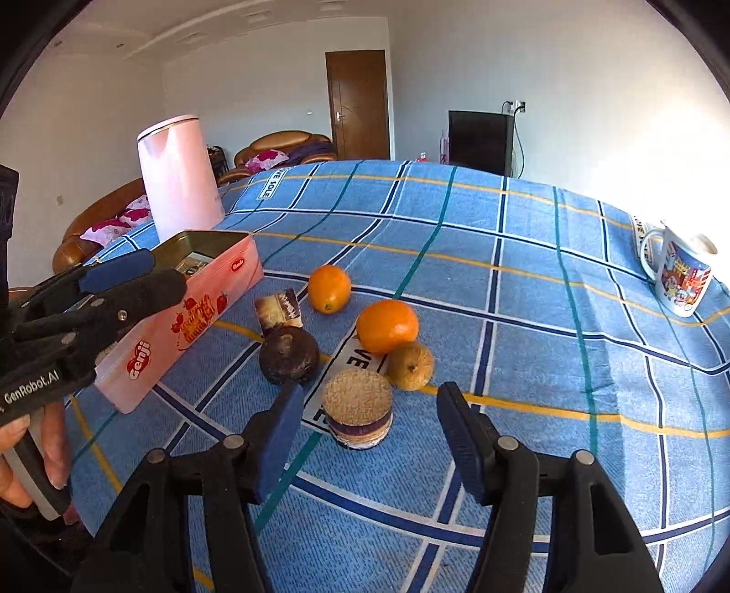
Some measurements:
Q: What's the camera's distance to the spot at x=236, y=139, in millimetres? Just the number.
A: 3266
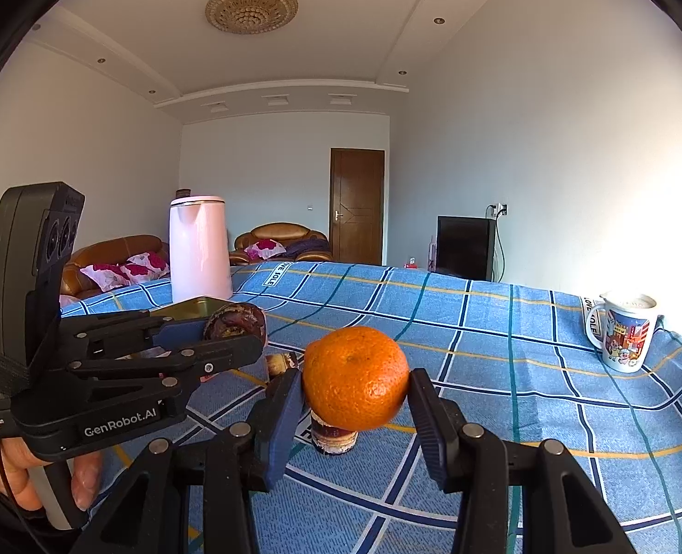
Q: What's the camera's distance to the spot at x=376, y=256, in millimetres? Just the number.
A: 4772
